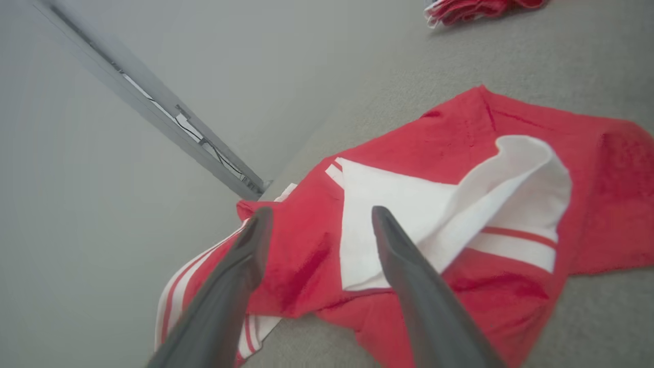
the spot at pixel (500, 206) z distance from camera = 10.1 cm
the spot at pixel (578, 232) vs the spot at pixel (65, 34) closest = the spot at pixel (578, 232)
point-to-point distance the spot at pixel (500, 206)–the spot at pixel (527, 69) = 17.5 cm
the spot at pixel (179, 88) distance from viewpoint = 50.4 cm
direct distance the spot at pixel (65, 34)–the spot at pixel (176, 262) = 45.8 cm
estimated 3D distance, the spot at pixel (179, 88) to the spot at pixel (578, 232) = 60.4 cm
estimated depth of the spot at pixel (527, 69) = 20.5 cm
